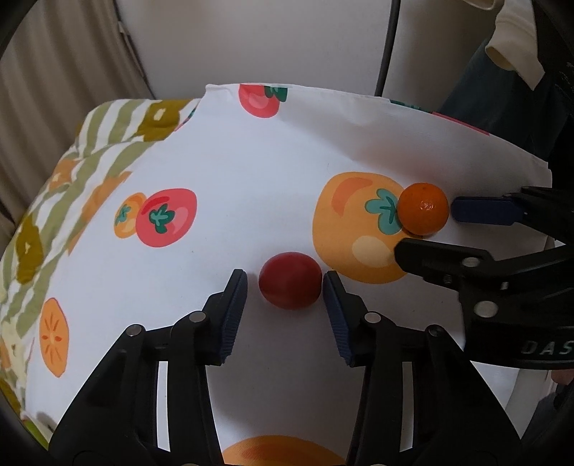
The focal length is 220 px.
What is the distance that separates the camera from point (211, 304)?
0.290 feet

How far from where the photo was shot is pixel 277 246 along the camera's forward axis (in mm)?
143

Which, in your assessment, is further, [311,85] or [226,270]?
[311,85]

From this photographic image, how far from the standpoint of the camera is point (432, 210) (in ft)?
0.38

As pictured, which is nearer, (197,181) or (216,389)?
(216,389)

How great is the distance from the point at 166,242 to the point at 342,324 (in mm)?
136

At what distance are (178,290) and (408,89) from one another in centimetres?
68.7

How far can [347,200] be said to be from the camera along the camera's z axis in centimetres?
15.8

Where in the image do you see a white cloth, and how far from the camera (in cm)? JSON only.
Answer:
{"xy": [250, 172], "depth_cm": 18.0}

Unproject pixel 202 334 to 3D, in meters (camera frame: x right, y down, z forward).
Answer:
(-0.030, 0.042, 0.069)

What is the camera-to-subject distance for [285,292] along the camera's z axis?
0.10 m

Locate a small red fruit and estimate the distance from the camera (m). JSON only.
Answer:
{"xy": [290, 280], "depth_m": 0.105}

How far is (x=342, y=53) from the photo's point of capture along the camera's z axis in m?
0.47

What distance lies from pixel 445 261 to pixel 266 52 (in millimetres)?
753

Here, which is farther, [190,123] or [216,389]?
[190,123]

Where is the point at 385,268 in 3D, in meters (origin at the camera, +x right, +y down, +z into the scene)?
(0.064, 0.031, 0.128)

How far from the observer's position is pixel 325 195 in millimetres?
162

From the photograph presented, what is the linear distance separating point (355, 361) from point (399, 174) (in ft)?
0.48

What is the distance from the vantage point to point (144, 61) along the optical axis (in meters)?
0.75
